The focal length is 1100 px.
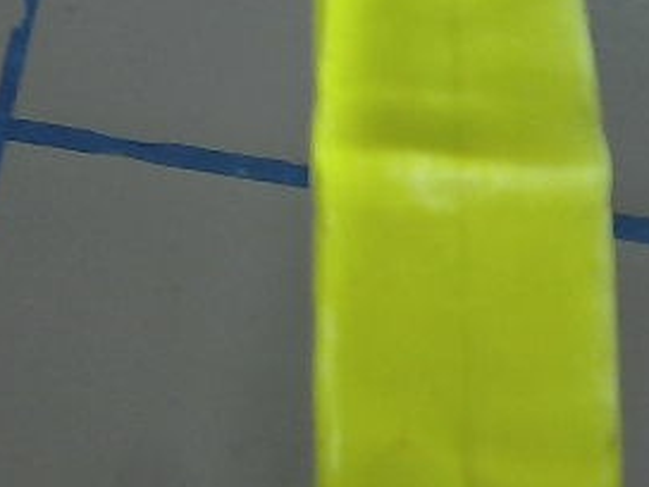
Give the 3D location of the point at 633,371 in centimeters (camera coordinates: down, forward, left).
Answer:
(4.8, 42.4, -11.7)

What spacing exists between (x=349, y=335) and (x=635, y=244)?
0.329 metres

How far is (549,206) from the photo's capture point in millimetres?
120

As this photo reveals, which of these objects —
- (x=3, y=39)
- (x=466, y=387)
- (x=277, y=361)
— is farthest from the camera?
(x=3, y=39)

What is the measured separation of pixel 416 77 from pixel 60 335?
1.225ft

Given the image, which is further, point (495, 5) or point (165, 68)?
point (165, 68)

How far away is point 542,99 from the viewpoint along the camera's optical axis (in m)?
0.121

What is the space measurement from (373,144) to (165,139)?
358 mm

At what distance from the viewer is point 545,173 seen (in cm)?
12.0

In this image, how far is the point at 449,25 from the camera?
12.1 cm

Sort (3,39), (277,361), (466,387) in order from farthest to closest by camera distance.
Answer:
(3,39), (277,361), (466,387)

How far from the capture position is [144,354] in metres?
0.462

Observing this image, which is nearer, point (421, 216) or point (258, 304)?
point (421, 216)

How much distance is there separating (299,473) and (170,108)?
160mm

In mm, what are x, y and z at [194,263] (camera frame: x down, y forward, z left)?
(8, 462, 54)

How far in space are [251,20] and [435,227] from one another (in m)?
0.364

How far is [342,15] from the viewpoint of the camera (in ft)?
0.411

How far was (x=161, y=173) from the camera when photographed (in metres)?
0.469

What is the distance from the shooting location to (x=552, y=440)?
0.388ft

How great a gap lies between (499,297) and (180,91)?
0.369 metres

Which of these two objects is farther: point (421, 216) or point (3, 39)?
point (3, 39)

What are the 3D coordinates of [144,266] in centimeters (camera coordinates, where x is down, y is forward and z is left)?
(0.9, 46.6, 7.5)

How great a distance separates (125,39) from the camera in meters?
0.479
